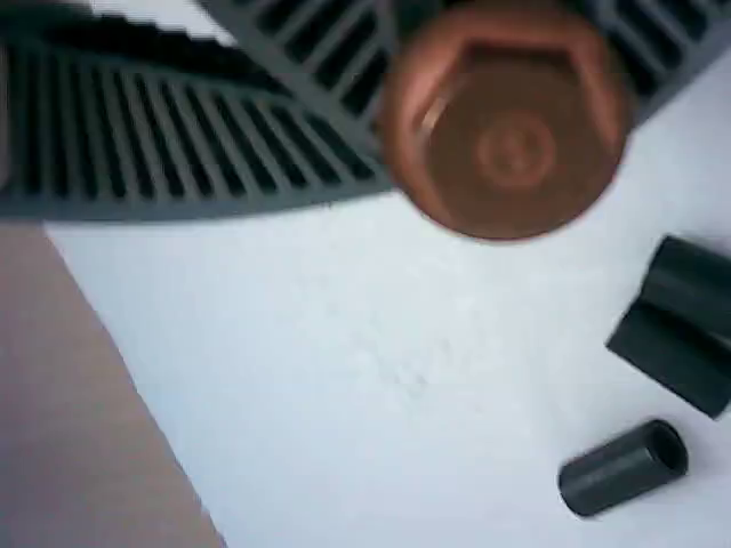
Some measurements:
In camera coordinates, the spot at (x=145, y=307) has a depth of 24.4cm.
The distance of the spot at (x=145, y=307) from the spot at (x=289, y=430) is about 9.0cm.
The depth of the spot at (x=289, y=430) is 24.9cm.
